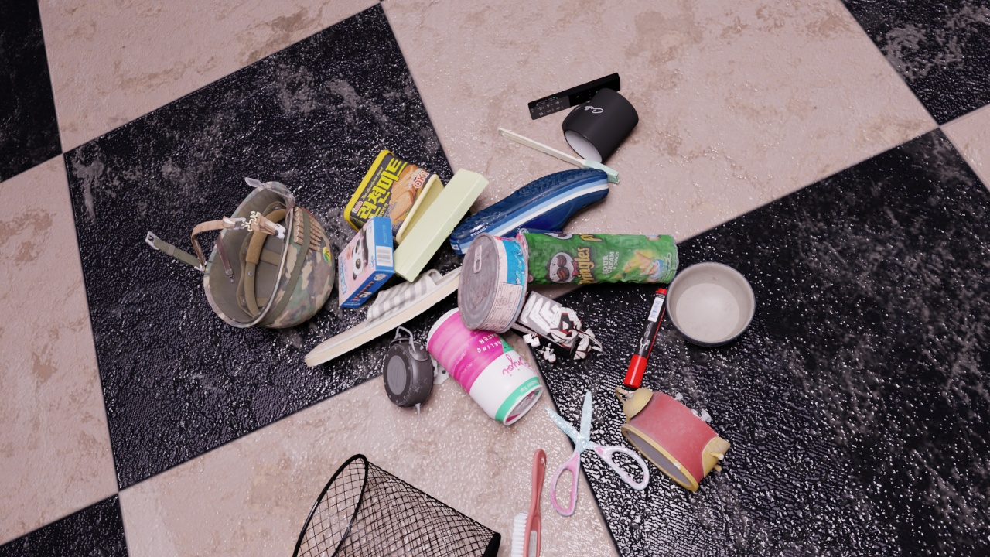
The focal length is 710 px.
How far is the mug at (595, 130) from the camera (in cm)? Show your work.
Opposite edges: (623, 96), (574, 151)
Physical span parallel to the image plane ~ 11.3 cm
Span in pixels = sqrt((623 - 574)**2 + (151 - 96)**2) = 74 px
Depth = focal length * physical span / span in pixels = 710 * 11.3 / 74 = 108.4 cm
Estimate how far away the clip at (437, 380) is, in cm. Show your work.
Opposite edges: (436, 360), (419, 413)
Physical span parallel to the image plane ~ 8.1 cm
Span in pixels = sqrt((436 - 419)**2 + (413 - 360)**2) = 56 px
Depth = focal length * physical span / span in pixels = 710 * 8.1 / 56 = 102.7 cm
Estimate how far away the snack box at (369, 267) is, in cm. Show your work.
Opposite edges: (365, 222), (365, 302)
Physical span parallel to the image plane ~ 11.8 cm
Span in pixels = 302 - 222 = 80 px
Depth = focal length * physical span / span in pixels = 710 * 11.8 / 80 = 104.7 cm
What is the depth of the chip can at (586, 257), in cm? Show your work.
Opposite edges: (528, 257), (678, 257)
Physical span parallel to the image plane ~ 20.7 cm
Span in pixels = 678 - 528 = 150 px
Depth = focal length * physical span / span in pixels = 710 * 20.7 / 150 = 98.0 cm
